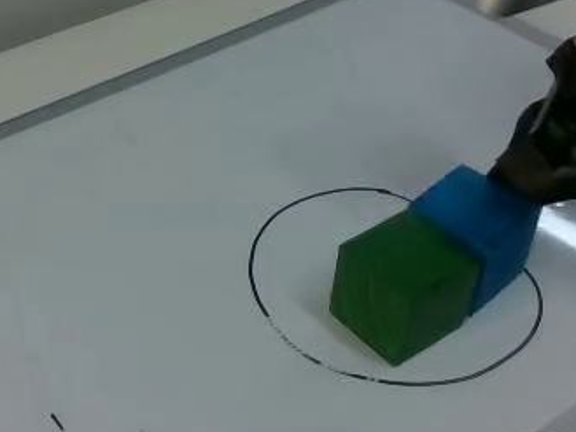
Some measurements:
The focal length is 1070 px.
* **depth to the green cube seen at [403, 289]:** 498 millimeters
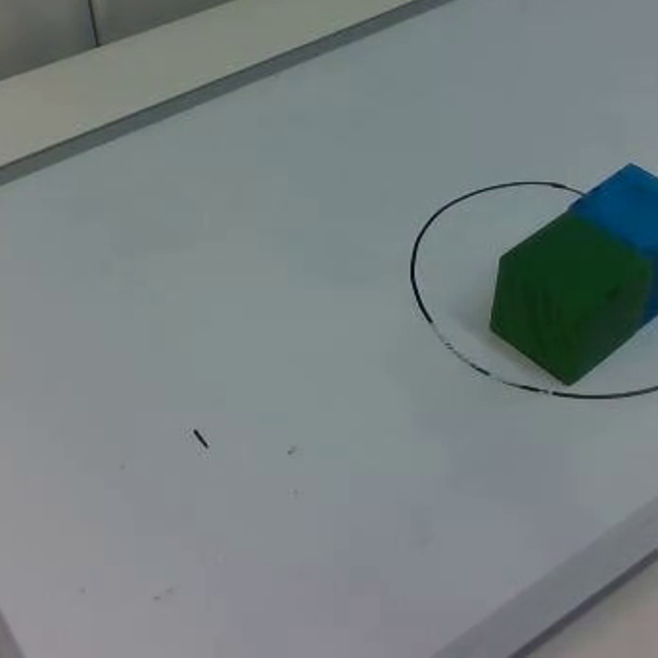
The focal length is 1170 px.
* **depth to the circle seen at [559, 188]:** 631 millimeters
